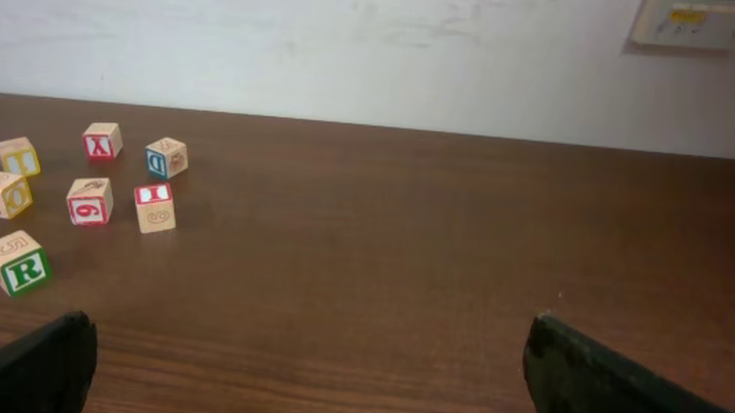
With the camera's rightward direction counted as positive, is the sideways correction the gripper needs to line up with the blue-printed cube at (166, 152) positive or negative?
negative
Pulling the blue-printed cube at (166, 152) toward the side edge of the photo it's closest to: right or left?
left
